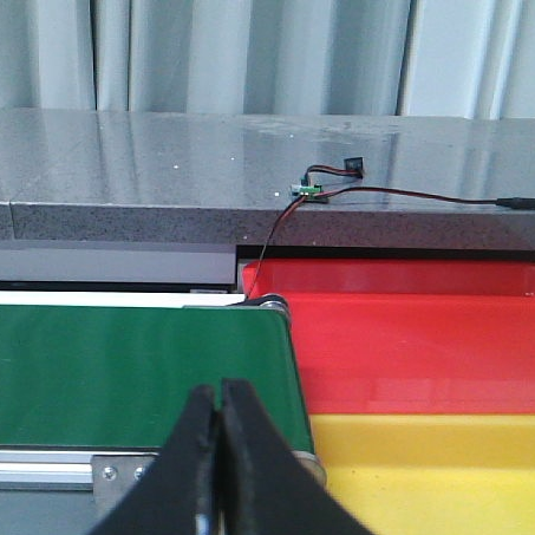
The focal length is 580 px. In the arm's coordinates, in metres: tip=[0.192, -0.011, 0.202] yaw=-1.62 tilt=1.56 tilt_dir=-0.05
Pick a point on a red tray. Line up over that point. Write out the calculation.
Red tray: at (396, 335)
Where the gripper would land: below the picture
Offset right in the picture ≈ 0.158 m
Offset up in the picture ≈ 0.376 m
Picture right, in the arm's axes = (cos(yaw), sin(yaw)) = (cos(-1.62), sin(-1.62)) = (-0.049, -0.999)
Picture up, in the arm's axes = (-sin(yaw), cos(yaw)) = (0.999, -0.049)
Move = offset right * picture right + offset up * picture up = 0.158 * (-0.049, -0.999) + 0.376 * (0.999, -0.049) = (0.368, -0.176) m
New position = tip + move = (0.192, -0.011) + (0.368, -0.176) = (0.560, -0.187) m
Length of the move = sqrt(0.368^2 + (-0.176)^2) = 0.408 m
Already lined up (within 0.02 m)? 0.408 >= 0.02, so no
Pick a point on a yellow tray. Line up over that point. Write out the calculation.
Yellow tray: at (495, 490)
Where the gripper would land: below the picture
Offset right in the picture ≈ 0.163 m
Offset up in the picture ≈ 0.185 m
Picture right, in the arm's axes = (cos(yaw), sin(yaw)) = (cos(-1.62), sin(-1.62)) = (-0.049, -0.999)
Picture up, in the arm's axes = (-sin(yaw), cos(yaw)) = (0.999, -0.049)
Move = offset right * picture right + offset up * picture up = 0.163 * (-0.049, -0.999) + 0.185 * (0.999, -0.049) = (0.177, -0.172) m
New position = tip + move = (0.192, -0.011) + (0.177, -0.172) = (0.369, -0.183) m
Length of the move = sqrt(0.177^2 + (-0.172)^2) = 0.247 m
Already lined up (within 0.02 m)? 0.247 >= 0.02, so no
